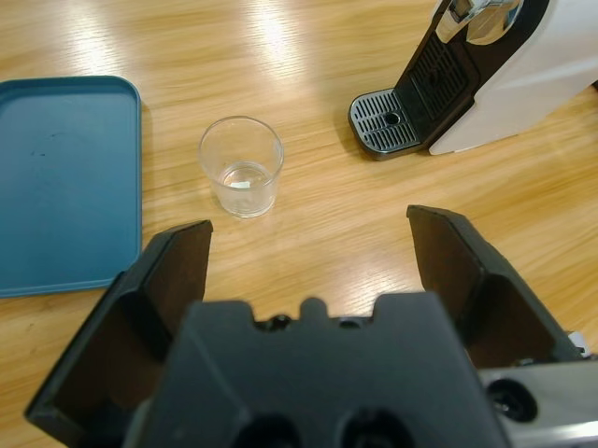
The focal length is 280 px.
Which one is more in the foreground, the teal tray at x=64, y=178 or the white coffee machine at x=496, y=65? the white coffee machine
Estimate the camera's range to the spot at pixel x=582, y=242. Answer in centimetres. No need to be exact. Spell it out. thirty-eight centimetres
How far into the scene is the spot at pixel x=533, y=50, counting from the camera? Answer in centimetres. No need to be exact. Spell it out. twenty-one centimetres
